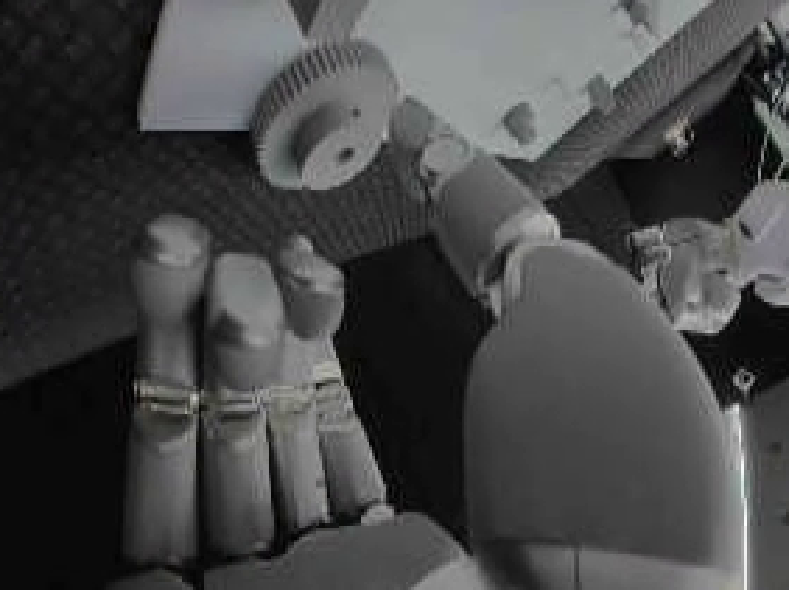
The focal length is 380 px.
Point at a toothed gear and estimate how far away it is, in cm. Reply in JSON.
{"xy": [325, 110], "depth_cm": 12.2}
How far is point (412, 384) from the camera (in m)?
0.747
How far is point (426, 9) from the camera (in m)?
0.124
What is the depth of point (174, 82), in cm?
9.2
